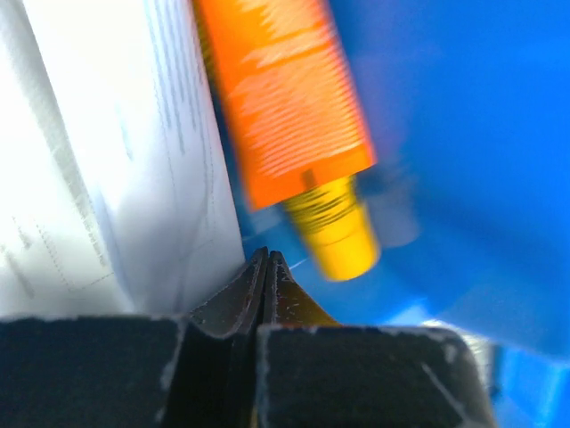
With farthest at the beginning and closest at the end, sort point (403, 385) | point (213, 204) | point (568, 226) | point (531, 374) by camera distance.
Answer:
1. point (531, 374)
2. point (213, 204)
3. point (568, 226)
4. point (403, 385)

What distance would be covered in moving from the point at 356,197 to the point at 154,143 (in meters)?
0.080

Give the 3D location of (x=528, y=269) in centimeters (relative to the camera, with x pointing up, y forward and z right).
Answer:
(-1.4, 8.8, 6.2)

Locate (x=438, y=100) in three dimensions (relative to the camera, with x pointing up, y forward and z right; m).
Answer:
(0.030, 0.090, 0.040)

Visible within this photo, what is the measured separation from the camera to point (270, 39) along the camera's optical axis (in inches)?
3.96

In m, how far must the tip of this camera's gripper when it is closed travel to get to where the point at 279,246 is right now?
0.011

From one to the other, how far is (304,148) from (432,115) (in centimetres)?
4.0

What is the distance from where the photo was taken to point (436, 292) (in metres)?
0.130

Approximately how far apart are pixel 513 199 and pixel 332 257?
0.072 m

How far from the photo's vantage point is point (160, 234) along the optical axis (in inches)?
4.23

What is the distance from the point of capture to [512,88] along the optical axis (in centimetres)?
7.1

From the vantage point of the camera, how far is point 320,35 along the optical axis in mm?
104

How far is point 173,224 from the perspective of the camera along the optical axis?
0.109 metres

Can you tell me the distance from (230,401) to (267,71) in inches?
3.42

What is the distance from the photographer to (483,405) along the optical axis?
0.099 ft

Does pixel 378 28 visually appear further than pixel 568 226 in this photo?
Yes

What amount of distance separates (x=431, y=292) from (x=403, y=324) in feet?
0.057

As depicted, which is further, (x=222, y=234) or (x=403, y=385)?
(x=222, y=234)

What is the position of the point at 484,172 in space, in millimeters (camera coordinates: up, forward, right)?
(11, 87, 50)

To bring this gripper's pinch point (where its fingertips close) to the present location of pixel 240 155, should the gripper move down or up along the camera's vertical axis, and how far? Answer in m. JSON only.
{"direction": "up", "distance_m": 0.038}

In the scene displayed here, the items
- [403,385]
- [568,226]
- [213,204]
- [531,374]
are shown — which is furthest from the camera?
[531,374]

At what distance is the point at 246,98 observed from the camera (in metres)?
0.106

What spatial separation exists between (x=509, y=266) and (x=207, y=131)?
3.69 inches

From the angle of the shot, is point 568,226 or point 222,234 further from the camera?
point 222,234

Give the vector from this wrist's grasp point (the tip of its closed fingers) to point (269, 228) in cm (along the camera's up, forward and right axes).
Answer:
(1.2, 0.6, 0.0)

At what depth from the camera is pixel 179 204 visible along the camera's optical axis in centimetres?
10.8

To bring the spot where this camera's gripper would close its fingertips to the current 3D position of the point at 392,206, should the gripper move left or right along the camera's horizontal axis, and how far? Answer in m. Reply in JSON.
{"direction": "right", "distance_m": 0.047}
